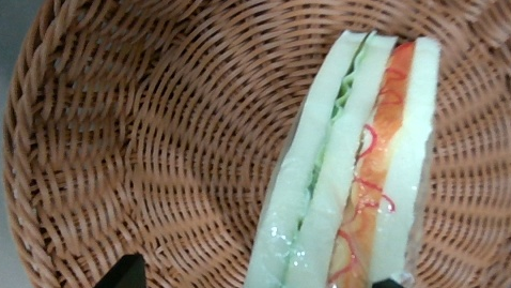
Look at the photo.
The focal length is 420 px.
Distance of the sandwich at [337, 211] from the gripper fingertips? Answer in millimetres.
Roughly 43 mm
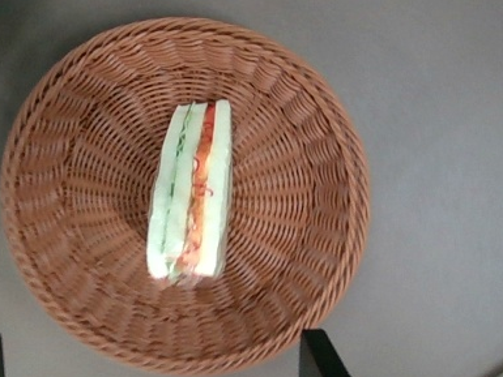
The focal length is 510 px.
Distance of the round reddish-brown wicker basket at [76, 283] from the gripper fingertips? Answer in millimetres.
Roughly 308 mm
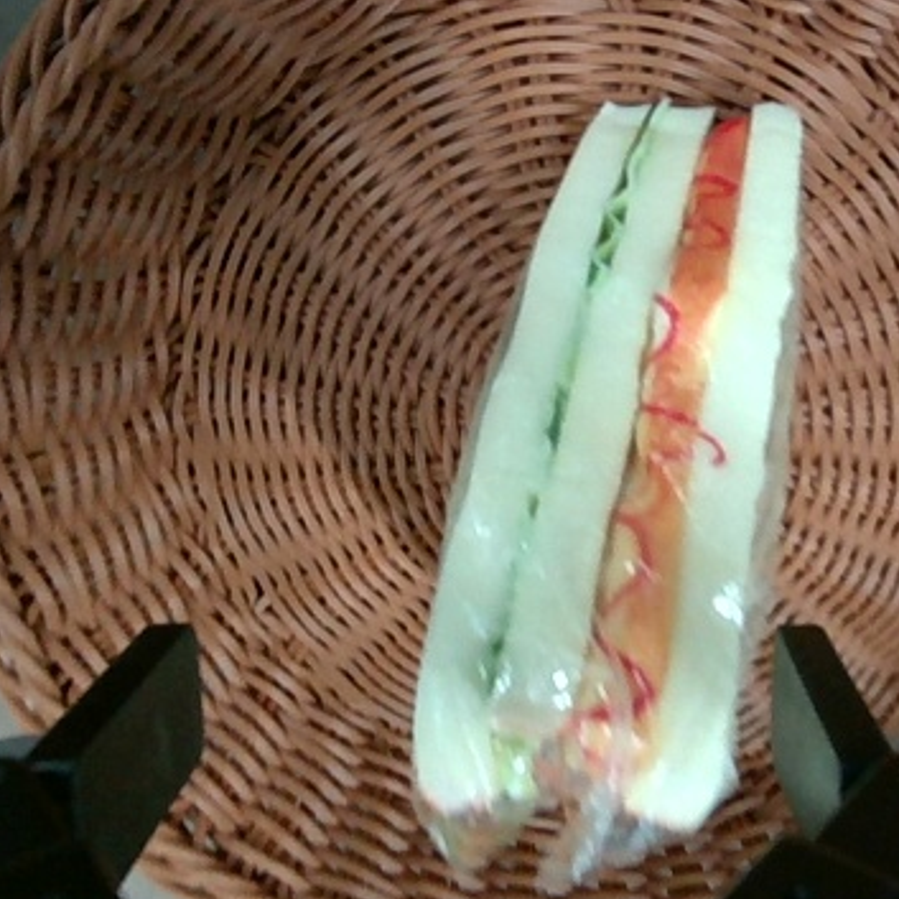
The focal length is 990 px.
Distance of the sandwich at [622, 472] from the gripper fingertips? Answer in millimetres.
Roughly 34 mm
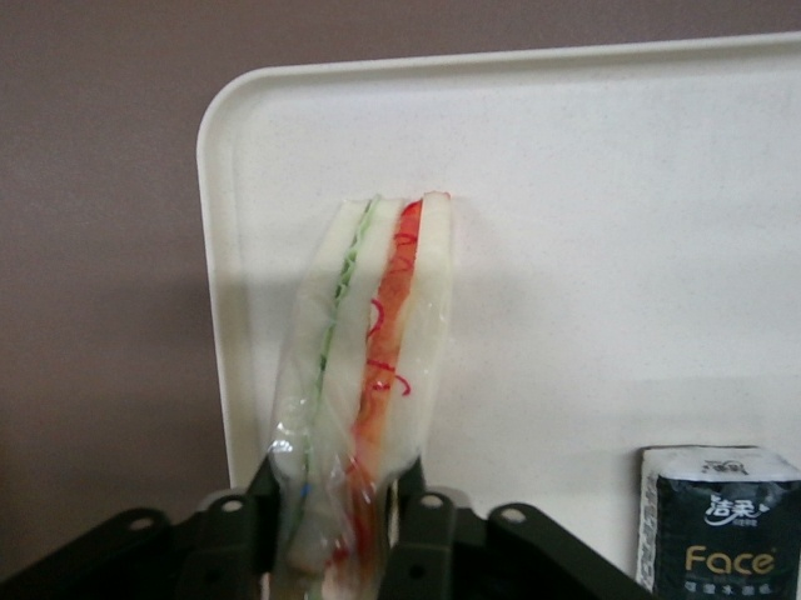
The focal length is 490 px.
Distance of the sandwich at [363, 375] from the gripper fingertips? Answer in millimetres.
Roughly 36 mm
